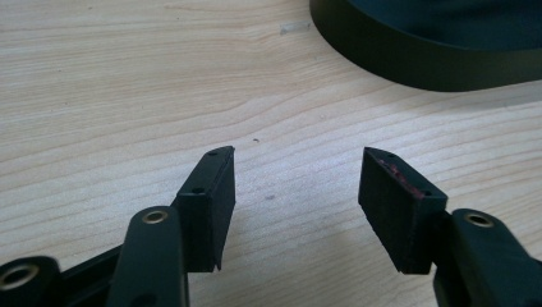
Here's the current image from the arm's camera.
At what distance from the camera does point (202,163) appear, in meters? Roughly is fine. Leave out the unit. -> 0.09
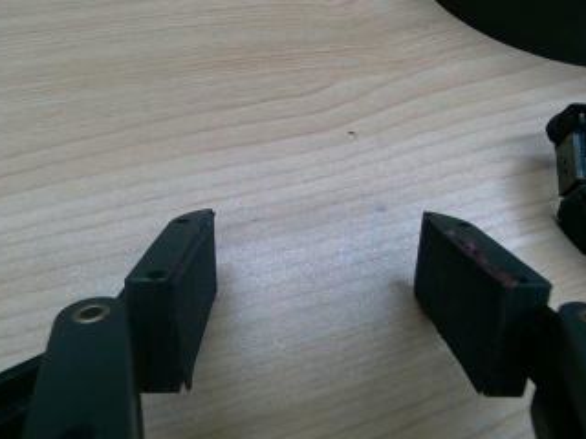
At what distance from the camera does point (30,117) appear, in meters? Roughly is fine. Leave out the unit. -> 0.14
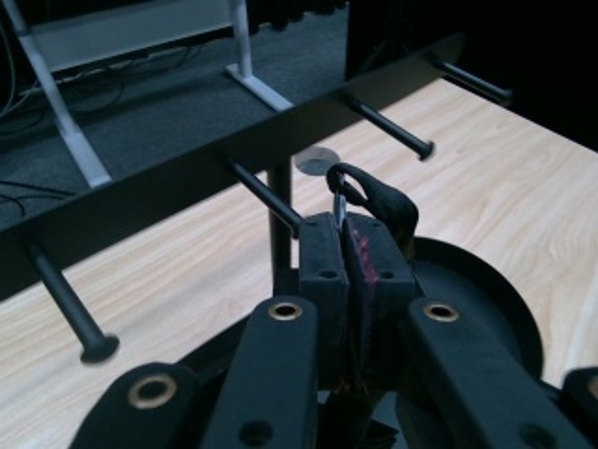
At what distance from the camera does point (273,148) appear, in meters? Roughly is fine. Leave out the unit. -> 0.16
